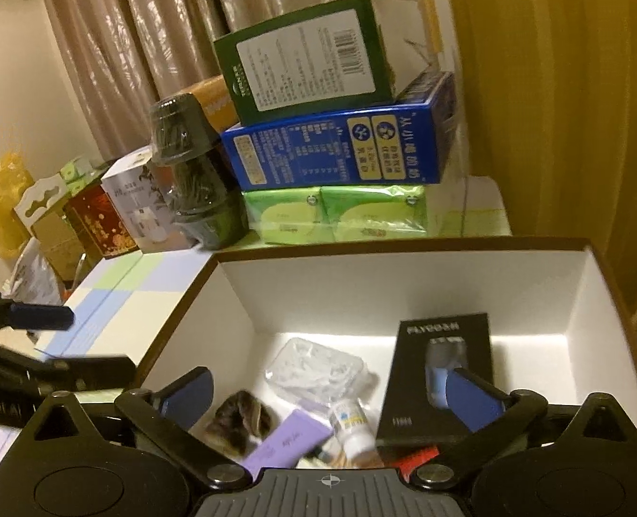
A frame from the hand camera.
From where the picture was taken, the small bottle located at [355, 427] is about 23.6 centimeters away.
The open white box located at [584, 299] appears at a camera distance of 23.2 centimeters.
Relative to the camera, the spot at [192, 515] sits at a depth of 4.3 centimeters.
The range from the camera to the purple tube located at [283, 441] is 26.9 centimeters.
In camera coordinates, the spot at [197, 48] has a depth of 129.0 centimeters.
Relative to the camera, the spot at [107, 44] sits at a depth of 133.2 centimeters.
